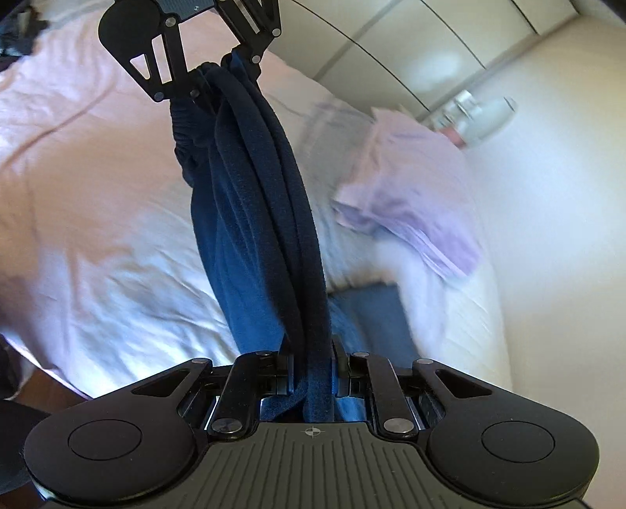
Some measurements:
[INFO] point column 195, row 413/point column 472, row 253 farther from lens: Point column 472, row 253.
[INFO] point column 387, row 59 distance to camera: 160.0cm.
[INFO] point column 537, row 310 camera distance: 75.7cm.
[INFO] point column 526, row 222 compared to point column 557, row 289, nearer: Point column 557, row 289.
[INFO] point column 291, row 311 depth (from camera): 11.0cm.
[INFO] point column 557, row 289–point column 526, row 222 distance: 32.4cm.
